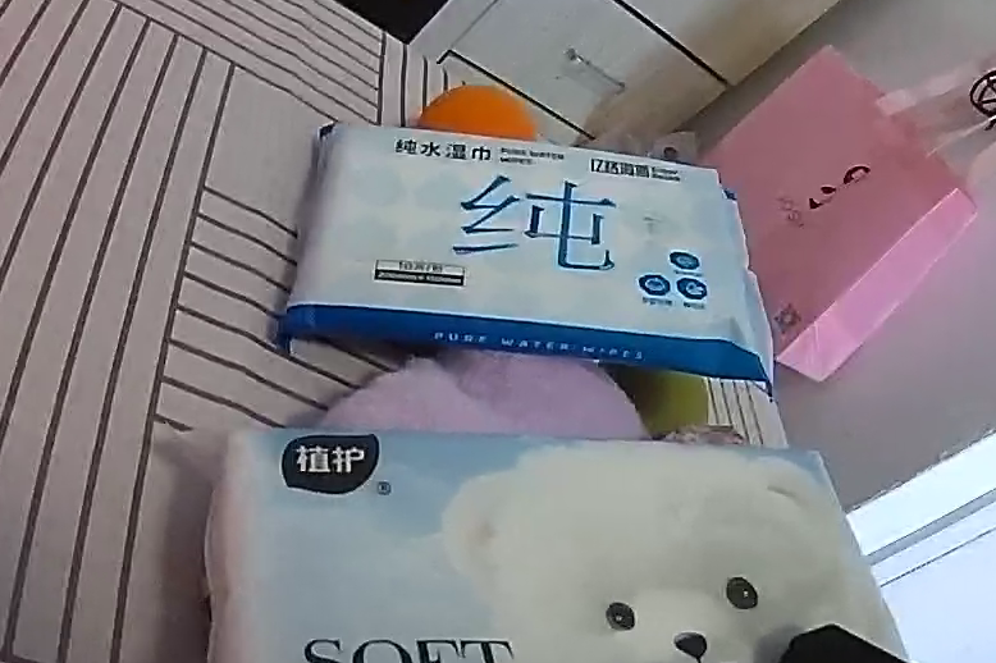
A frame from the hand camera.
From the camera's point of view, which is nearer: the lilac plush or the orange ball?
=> lilac plush
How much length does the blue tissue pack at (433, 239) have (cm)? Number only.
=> 11.8
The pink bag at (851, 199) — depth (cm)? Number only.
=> 88.7
